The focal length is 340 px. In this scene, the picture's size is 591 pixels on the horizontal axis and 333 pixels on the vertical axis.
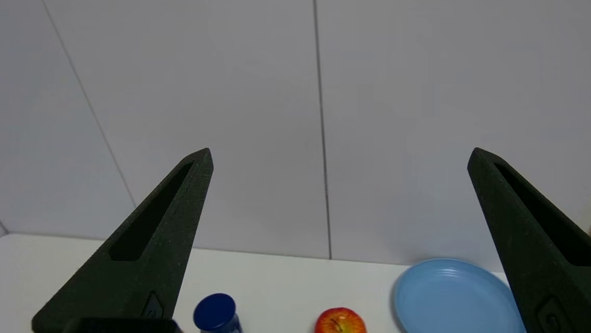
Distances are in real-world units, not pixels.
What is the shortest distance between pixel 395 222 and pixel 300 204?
17.4 cm

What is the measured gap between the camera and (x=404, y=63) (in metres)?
0.441

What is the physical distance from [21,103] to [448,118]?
72.9 centimetres

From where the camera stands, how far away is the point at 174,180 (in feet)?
0.331

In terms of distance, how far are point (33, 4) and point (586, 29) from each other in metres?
0.742

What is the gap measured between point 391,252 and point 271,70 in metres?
0.400

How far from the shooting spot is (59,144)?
66.2 cm

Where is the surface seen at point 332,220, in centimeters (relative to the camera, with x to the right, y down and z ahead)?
(6.9, 9.9, 61.8)

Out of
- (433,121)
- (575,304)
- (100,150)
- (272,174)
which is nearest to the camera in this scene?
(575,304)

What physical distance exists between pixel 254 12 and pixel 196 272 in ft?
1.635

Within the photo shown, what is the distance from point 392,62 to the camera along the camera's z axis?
444 mm

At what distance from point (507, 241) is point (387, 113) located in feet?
1.357

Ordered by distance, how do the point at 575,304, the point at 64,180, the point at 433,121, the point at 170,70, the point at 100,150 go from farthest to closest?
the point at 64,180 > the point at 100,150 > the point at 170,70 > the point at 433,121 > the point at 575,304

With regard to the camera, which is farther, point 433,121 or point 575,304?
point 433,121

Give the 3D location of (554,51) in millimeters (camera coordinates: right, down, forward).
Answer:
(316, -140, 395)

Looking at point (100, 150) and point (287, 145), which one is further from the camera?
point (100, 150)

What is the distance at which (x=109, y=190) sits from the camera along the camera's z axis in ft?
2.315

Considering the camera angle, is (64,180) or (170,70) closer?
(170,70)

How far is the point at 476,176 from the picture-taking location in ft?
0.364

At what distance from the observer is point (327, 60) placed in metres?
0.462

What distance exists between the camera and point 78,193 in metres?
0.730

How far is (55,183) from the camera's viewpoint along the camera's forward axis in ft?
2.387

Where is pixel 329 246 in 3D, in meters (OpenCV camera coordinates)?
(0.067, 0.158, 0.659)
